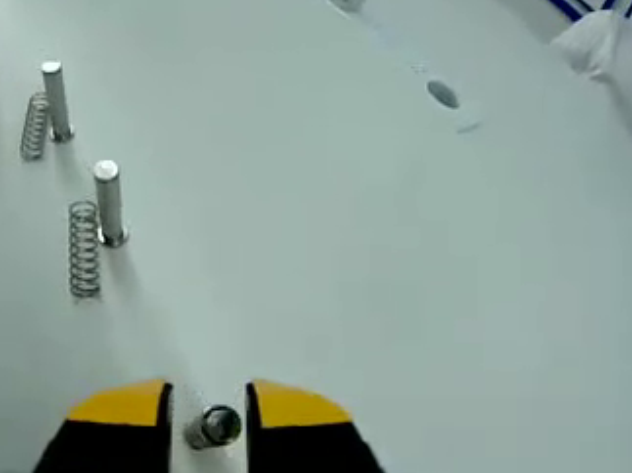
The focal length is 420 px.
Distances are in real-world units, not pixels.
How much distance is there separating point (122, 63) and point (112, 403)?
11.31 inches

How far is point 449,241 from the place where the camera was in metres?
0.30

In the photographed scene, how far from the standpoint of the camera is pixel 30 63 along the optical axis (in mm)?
247

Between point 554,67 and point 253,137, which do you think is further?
point 554,67

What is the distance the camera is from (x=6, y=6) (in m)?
0.28

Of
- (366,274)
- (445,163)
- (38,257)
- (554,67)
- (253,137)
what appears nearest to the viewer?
(38,257)

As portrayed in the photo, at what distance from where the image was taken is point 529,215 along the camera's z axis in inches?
14.04

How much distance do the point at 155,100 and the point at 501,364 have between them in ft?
1.02

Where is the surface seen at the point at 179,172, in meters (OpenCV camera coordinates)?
(-0.085, -0.039, 0.245)

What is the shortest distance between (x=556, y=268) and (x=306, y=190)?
0.25 metres

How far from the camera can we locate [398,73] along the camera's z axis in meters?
0.40

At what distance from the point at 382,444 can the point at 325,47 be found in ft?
1.15

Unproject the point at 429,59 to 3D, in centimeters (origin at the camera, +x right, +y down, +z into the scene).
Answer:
(14.6, -20.3, 45.1)

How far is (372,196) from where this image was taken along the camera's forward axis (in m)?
0.29

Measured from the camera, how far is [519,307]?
0.29 metres

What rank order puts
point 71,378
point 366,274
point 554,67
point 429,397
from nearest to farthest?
point 71,378 → point 429,397 → point 366,274 → point 554,67

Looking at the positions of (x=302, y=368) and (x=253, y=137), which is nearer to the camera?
(x=302, y=368)

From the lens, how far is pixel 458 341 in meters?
0.26

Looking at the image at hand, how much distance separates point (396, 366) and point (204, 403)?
0.11 m

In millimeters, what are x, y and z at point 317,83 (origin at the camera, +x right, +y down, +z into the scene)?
(6, -133, 344)

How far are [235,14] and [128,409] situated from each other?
393 mm

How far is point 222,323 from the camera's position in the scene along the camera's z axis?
0.678 feet

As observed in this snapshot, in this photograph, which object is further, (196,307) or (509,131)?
(509,131)
